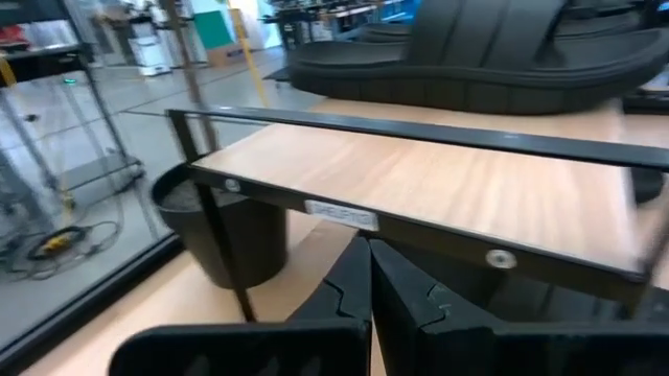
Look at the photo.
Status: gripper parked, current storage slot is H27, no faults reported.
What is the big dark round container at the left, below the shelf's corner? A plant pot.
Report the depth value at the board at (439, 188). 147 millimeters
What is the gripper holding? Nothing that can be seen.
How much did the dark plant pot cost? Can't tell from the photo.
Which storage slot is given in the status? H27
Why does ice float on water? Ice floats because it is less dense than liquid water.
